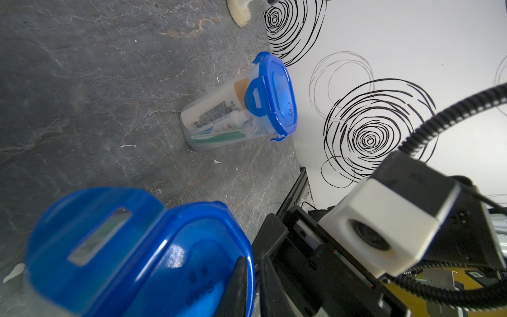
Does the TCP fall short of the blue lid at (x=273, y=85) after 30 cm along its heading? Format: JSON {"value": false}
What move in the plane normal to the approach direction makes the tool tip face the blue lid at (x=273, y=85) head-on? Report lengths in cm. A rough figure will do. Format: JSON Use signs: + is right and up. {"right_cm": 2, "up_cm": 7}
